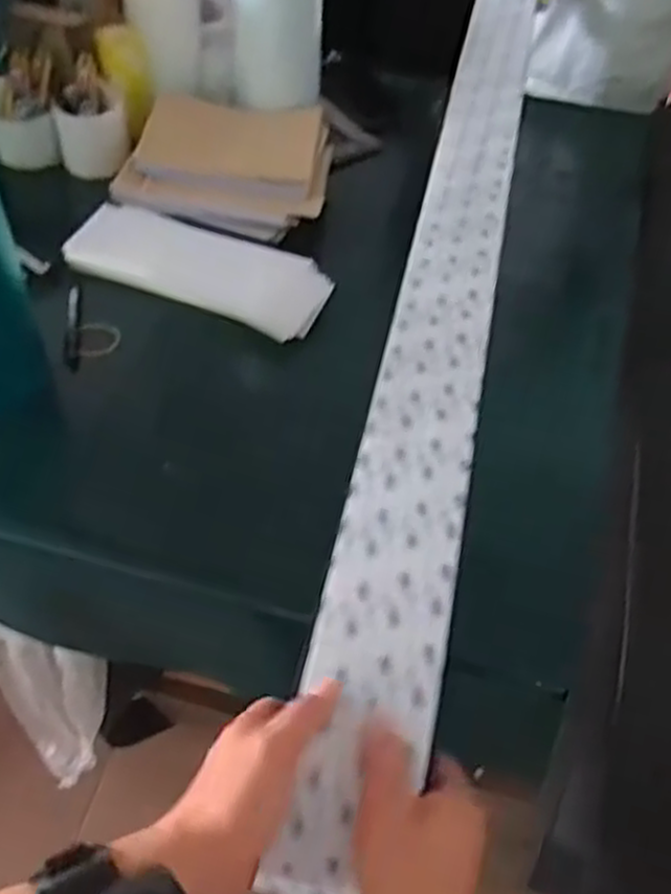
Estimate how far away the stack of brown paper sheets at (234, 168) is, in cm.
99.7
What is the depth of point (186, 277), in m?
0.926
